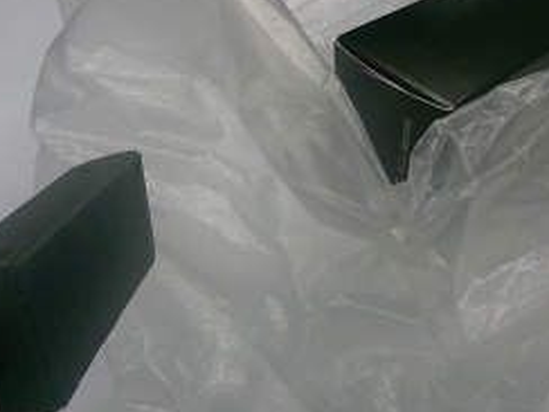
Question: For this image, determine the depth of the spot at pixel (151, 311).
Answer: 13.5 centimeters.

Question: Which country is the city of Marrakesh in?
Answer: Morocco

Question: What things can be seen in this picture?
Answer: Crumpled clear plastic, a black box with small lettering, and a dark box-shaped object at the left edge

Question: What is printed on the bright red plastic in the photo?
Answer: The plastic isn't red; it is clear and colourless, with no print to be seen on it.

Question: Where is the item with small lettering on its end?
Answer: Partly tucked in the crumpled plastic

